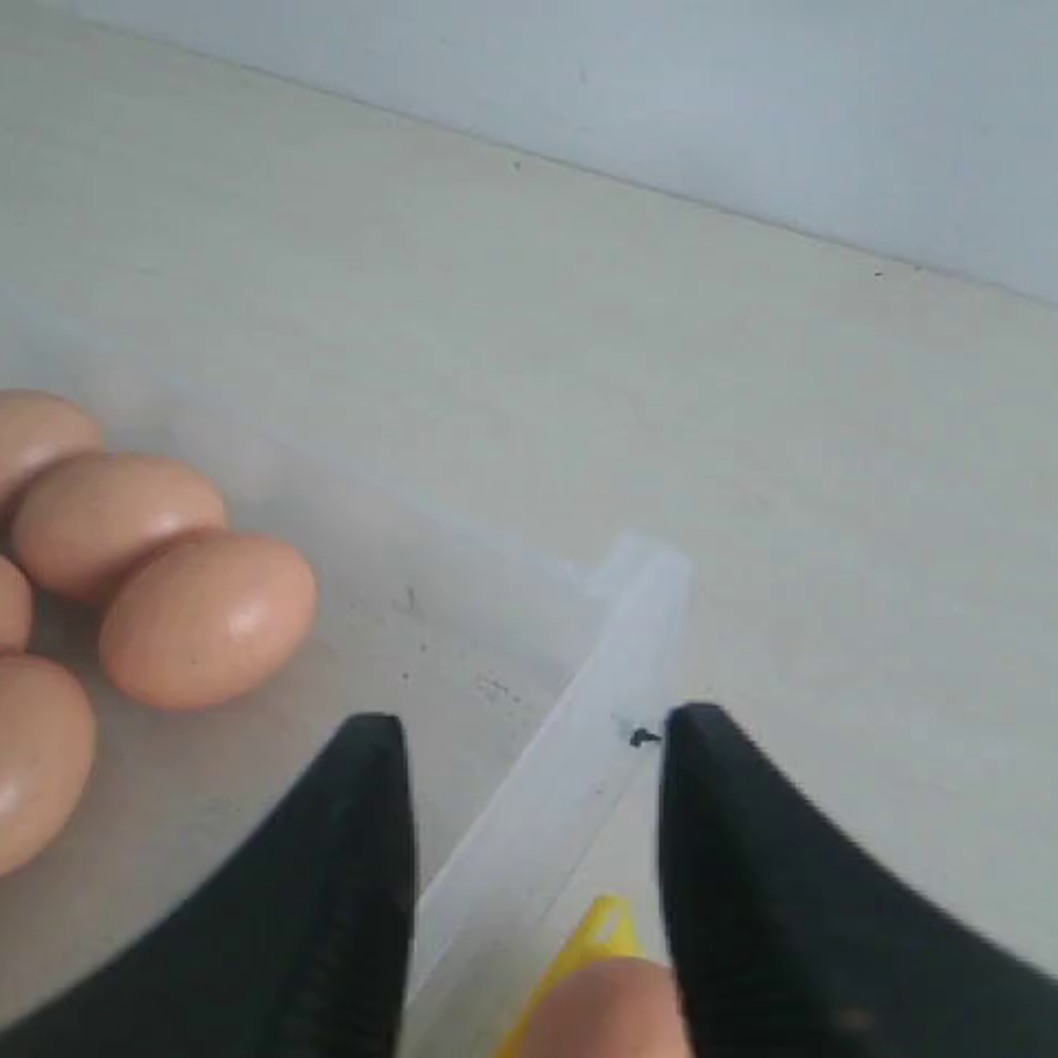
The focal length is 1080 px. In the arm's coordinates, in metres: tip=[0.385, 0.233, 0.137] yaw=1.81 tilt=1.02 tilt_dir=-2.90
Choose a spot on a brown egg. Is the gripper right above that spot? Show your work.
Brown egg: at (210, 618)
Going straight down, the gripper lands at: (514, 1020)
Offset right in the image ≈ -0.078 m
Offset up in the image ≈ 0.096 m
Image right, in the arm's axes = (cos(yaw), sin(yaw)) = (cos(1.81), sin(1.81)) = (-0.237, 0.972)
Image up, in the arm's axes = (-sin(yaw), cos(yaw)) = (-0.972, -0.237)
Move = offset right · image right + offset up · image up = -0.078 · (-0.237, 0.972) + 0.096 · (-0.972, -0.237) = (-0.075, -0.099) m
Goal = tip + move = (0.385, 0.233) + (-0.075, -0.099) = (0.310, 0.134) m
Distance to move = √((-0.075)² + (-0.099)²) = 0.124 m
Lined up (within 0.02 m)? 0.124 ≥ 0.02, so no
